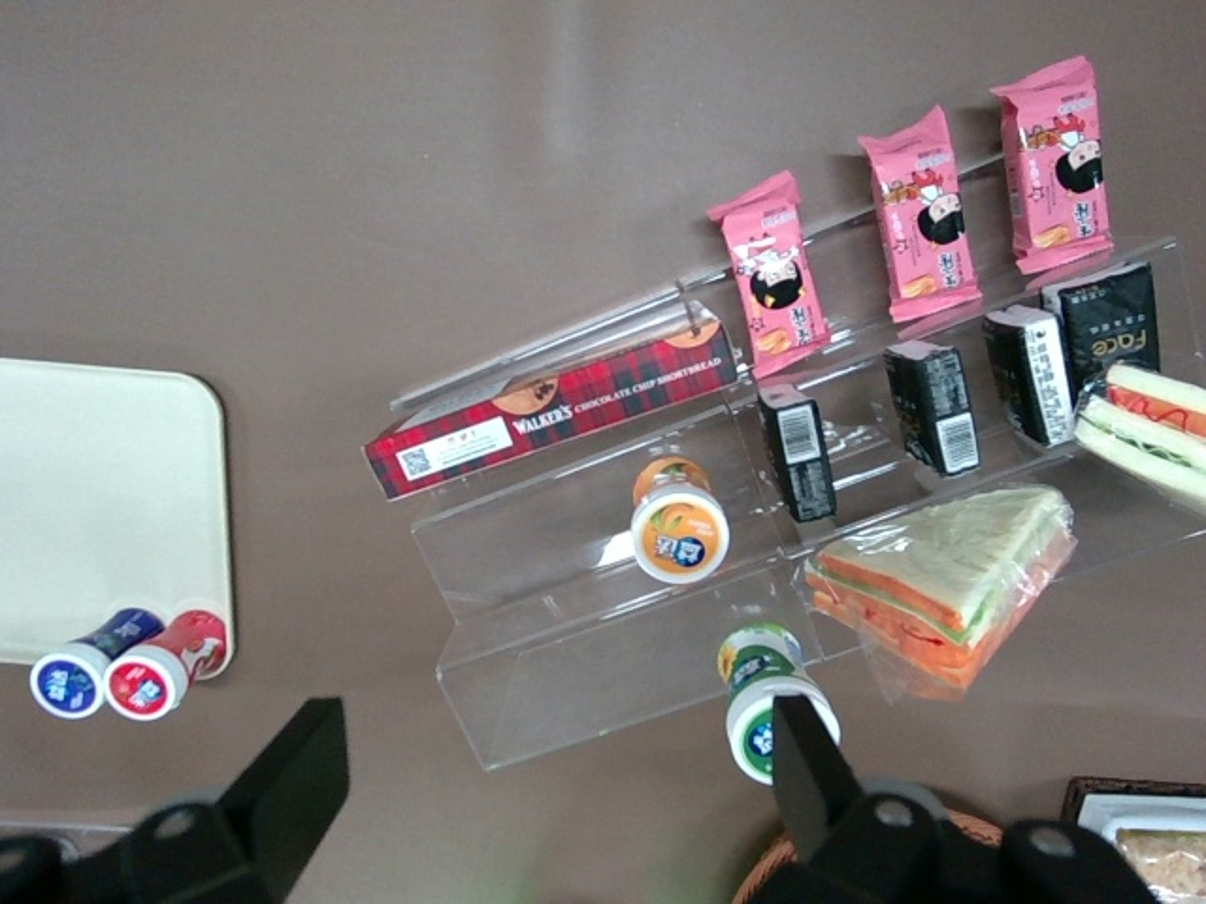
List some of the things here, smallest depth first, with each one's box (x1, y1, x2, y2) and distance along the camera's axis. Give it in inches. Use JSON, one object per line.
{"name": "wrapped sandwich", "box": [805, 484, 1076, 699], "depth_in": 13.1}
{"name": "wrapped sandwich", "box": [1074, 363, 1206, 514], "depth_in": 14.8}
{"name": "small black box", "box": [982, 305, 1074, 446], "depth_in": 15.9}
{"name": "white bottle orange label", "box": [633, 456, 727, 582], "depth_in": 15.9}
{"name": "small black box", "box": [884, 341, 980, 476], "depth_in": 16.1}
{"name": "small black box", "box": [759, 384, 837, 524], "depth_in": 16.4}
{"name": "small black box", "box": [1042, 262, 1161, 401], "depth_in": 16.5}
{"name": "pink snack packet", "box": [991, 56, 1112, 275], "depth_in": 17.4}
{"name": "red plaid cookie box", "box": [364, 320, 737, 499], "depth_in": 17.8}
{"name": "pink snack packet", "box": [859, 105, 980, 322], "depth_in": 17.9}
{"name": "pink snack packet", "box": [709, 171, 831, 379], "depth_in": 18.2}
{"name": "blue bottle white cap", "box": [30, 642, 109, 719], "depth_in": 21.2}
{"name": "white tray", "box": [0, 358, 236, 665], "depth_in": 23.1}

